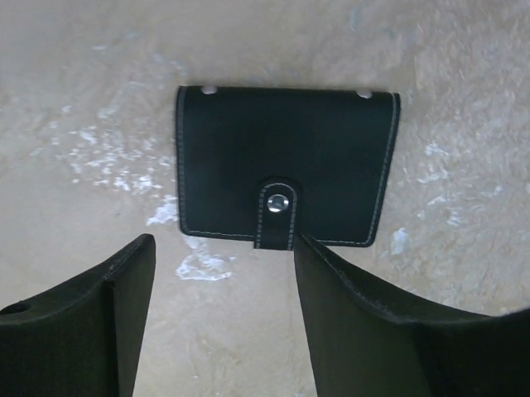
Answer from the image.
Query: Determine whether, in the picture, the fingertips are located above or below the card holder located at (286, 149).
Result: below
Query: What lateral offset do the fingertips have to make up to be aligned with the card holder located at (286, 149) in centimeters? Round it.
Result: right: 3 centimetres
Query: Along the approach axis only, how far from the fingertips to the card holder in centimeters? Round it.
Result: roughly 5 centimetres
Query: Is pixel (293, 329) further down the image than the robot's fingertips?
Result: yes
